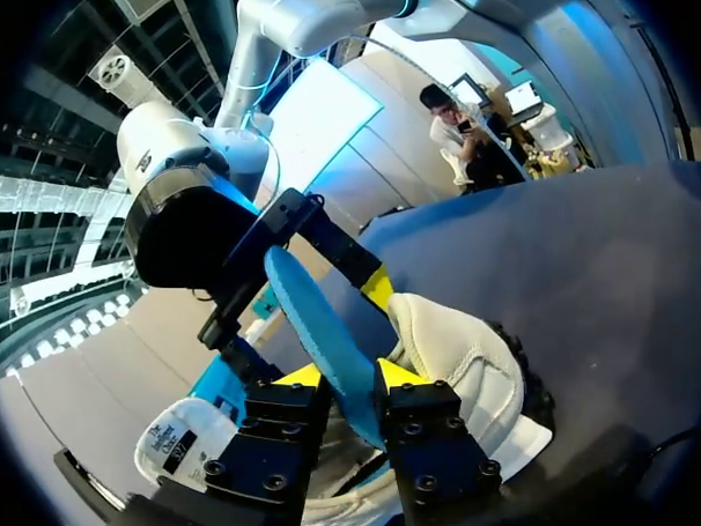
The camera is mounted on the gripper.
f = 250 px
Estimate the camera's range to pixel (362,57).

Looking through the camera, pixel (362,57) is about 6.2 feet away.

From where the camera sits, does pixel (551,286) lie nearer than pixel (418,155)?

yes

Estimate how far from the lens pixel (563,265) is.

In camera coordinates, pixel (563,265) has a depth of 0.5 feet.

In this photo, does pixel (500,127) lie less than 2 feet from the point the shot was taken from?

no

Distance of pixel (371,162) from the lens?

Relative to the camera, pixel (371,162) sits at a depth of 6.4 feet.

Estimate the camera's range to pixel (174,423).

The z-distance from the camera to pixel (174,423) is 0.3 feet.

Q: distance between pixel (174,423) and pixel (551,286)?

The segment joining pixel (174,423) and pixel (551,286) has a length of 1.0 feet.

